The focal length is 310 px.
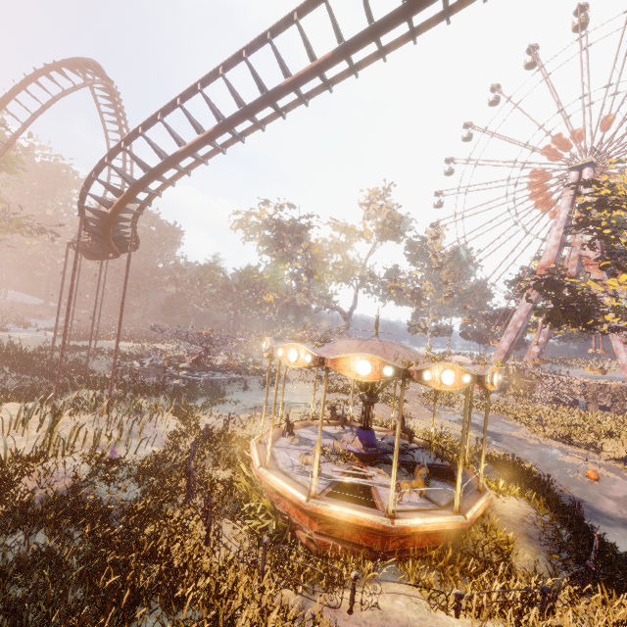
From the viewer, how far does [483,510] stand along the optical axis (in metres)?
9.39

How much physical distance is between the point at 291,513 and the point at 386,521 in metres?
2.72

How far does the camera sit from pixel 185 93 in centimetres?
1041

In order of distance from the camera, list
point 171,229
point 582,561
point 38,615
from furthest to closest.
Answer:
point 171,229 → point 582,561 → point 38,615

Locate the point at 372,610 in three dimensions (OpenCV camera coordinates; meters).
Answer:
(1.15, 5.79, 6.10)

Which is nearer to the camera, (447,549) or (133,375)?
(447,549)

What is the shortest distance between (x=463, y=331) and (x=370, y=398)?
71.2 metres

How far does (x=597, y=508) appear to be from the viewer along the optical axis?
13.0 meters

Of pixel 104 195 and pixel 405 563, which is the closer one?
pixel 405 563

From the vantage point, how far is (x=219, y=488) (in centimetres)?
1120

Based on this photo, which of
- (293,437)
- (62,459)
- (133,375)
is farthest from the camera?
(133,375)

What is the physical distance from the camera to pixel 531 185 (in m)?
40.6

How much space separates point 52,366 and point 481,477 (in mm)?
28550

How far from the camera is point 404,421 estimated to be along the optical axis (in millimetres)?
13461

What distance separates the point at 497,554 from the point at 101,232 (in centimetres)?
1944

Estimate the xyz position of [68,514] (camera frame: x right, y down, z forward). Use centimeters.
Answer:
(-599, 491, 765)

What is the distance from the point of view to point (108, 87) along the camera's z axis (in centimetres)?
2584

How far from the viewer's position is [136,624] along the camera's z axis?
5184 mm

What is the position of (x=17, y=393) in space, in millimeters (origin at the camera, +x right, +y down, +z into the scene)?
(-17562, 4732, 18578)

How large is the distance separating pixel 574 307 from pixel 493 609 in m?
21.4

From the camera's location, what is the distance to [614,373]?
2311 inches

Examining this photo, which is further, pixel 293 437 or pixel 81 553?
pixel 293 437

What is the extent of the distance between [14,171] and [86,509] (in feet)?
106
